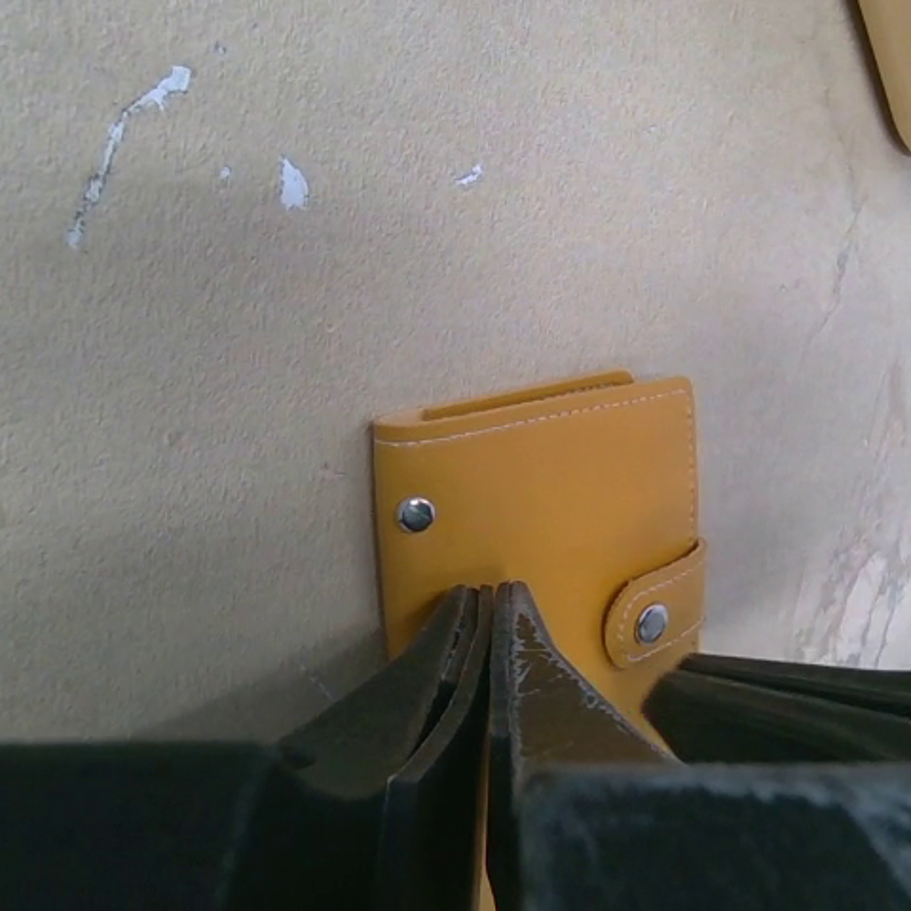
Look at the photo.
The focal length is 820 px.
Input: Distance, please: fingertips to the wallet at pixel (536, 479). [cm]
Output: 2.6 centimeters
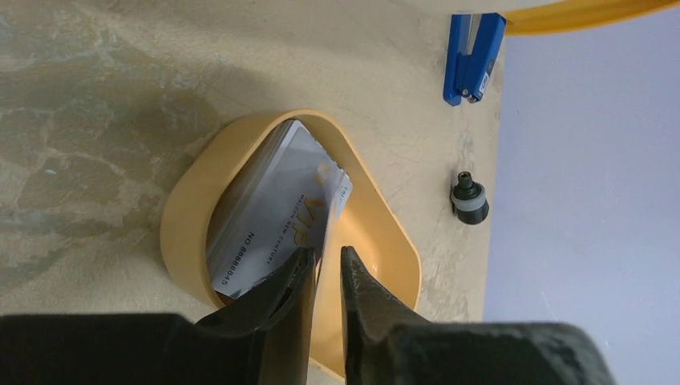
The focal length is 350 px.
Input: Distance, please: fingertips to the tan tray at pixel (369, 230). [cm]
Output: 10.6 centimeters
